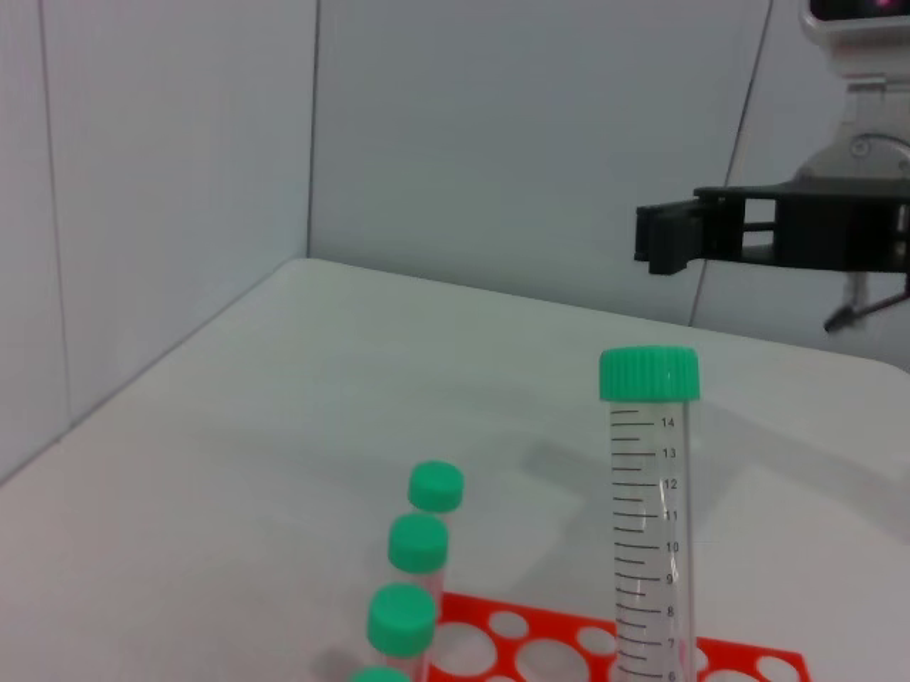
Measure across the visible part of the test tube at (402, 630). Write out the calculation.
True span: about 2.1 cm
Edge pixels: (367, 625), (433, 636)
Span in pixels = sqrt((433 - 367)^2 + (636 - 625)^2) = 67 px
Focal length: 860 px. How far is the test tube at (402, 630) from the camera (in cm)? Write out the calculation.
Distance = focal length * true span / span in pixels = 860 * 2.1 / 67 = 27.0 cm
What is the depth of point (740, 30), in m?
0.74
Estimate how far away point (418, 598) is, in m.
0.27
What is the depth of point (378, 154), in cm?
83.0
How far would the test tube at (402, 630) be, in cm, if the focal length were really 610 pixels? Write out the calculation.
Distance = focal length * true span / span in pixels = 610 * 2.1 / 67 = 19.1 cm
